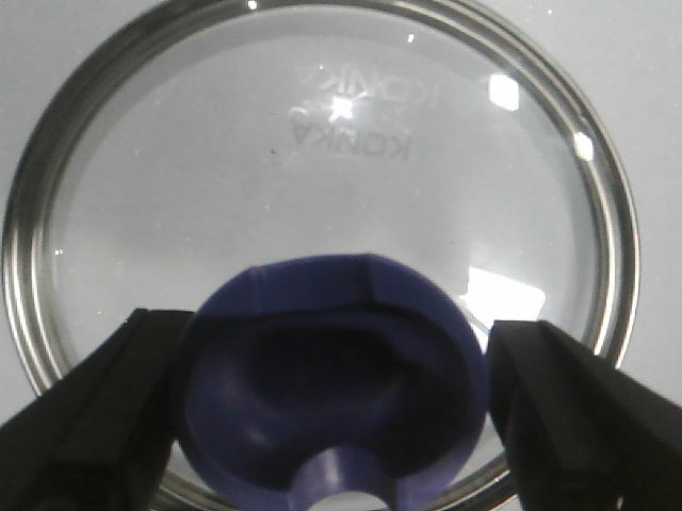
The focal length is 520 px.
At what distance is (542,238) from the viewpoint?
15.4 centimetres

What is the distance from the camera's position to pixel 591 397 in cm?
8.1

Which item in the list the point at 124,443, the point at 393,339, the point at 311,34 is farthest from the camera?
the point at 311,34

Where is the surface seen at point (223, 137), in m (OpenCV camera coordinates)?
(-0.033, -0.026, 0.144)

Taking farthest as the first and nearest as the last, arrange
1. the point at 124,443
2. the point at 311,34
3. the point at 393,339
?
the point at 311,34, the point at 393,339, the point at 124,443

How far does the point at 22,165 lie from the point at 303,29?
0.084 metres

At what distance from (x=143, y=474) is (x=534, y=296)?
0.120 metres

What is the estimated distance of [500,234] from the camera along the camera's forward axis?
0.153 metres

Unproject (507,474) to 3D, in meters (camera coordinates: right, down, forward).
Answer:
(0.052, 0.076, 0.166)

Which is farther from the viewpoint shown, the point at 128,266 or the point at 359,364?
the point at 128,266

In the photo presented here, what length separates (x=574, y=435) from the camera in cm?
7.6

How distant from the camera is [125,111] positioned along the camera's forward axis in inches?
5.59

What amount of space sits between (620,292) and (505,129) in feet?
0.191

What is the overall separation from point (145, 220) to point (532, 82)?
113mm

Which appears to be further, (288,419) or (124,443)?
(288,419)

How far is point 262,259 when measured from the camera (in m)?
0.152

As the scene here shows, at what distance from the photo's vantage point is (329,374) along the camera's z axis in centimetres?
10.4

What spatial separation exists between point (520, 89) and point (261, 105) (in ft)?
0.231

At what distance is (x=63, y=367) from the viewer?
15.4cm

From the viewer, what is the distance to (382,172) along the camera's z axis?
14.8cm

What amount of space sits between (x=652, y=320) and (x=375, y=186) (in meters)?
0.095

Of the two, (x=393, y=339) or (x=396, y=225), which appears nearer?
(x=393, y=339)

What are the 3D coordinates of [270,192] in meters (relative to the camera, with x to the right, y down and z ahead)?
(-0.020, -0.011, 0.148)
